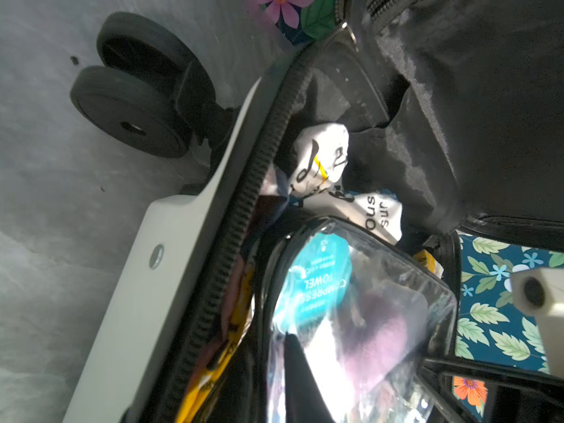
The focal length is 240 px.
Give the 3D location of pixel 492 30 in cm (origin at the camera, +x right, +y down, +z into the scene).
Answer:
(9.8, -7.9, 11.6)

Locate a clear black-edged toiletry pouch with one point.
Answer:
(350, 311)

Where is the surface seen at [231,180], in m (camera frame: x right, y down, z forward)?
(-0.015, -0.008, 0.070)

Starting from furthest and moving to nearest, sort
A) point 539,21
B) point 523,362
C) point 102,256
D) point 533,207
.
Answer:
point 523,362
point 533,207
point 102,256
point 539,21

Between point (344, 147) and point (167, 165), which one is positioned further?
point (167, 165)

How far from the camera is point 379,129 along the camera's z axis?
0.14 metres

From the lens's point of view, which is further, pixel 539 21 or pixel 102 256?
pixel 102 256

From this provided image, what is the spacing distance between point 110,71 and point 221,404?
0.12 metres

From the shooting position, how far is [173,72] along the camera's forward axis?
0.12 m

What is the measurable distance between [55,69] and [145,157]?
0.192 ft

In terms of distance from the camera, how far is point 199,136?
0.13 metres

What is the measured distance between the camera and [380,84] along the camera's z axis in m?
0.13

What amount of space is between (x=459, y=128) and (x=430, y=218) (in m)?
0.10

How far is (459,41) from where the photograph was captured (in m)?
0.12

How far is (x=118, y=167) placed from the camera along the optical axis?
0.14 metres

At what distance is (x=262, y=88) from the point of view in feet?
0.26

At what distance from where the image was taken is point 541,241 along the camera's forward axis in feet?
0.94

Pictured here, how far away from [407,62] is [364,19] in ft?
0.13
